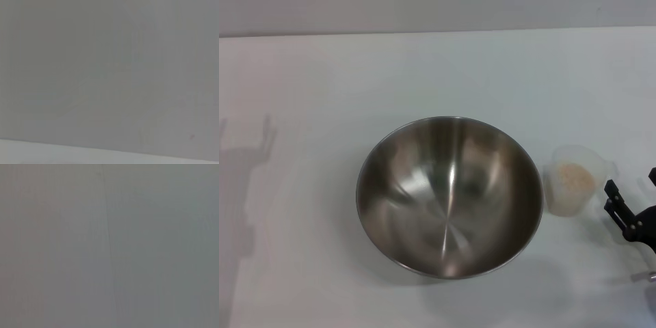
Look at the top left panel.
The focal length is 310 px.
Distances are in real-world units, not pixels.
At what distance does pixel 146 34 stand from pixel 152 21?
0.84 inches

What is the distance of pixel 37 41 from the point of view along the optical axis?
0.525m

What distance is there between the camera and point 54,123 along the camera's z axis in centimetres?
54.7

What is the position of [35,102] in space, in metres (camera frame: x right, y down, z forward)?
(-0.133, 0.036, 0.545)

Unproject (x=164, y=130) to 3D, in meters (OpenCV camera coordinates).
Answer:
(0.092, 0.081, 0.524)

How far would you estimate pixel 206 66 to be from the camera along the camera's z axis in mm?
497

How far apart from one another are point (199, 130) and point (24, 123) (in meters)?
0.306

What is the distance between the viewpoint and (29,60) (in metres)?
0.532

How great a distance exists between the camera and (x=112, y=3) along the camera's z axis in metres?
0.498

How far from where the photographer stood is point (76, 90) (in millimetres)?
531

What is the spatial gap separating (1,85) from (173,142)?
1.039 feet

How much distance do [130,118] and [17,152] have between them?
20.0cm

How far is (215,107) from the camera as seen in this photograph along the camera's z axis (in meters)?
0.507

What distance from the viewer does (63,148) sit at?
0.539 m

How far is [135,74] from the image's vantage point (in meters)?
0.514

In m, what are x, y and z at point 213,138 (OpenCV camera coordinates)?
(0.169, 0.092, 0.515)

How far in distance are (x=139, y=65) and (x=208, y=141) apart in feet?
0.559

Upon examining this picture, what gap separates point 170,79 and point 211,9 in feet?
0.400
